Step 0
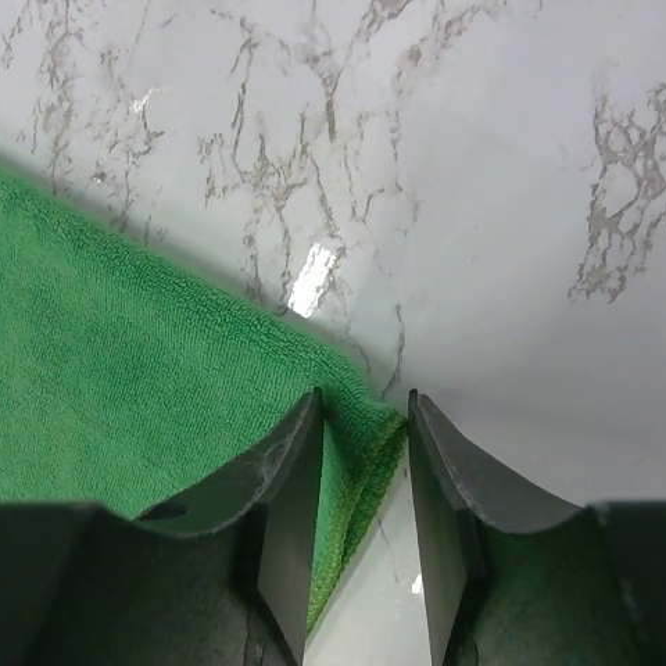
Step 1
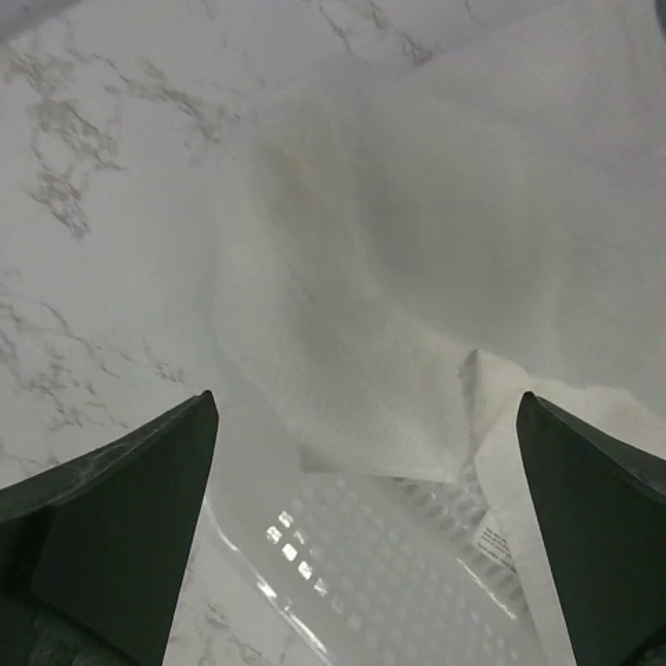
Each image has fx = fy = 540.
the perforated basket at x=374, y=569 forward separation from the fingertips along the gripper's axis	2.3 cm.
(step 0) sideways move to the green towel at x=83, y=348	Left by 9.2 cm.
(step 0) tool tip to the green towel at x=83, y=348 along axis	3.1 cm.
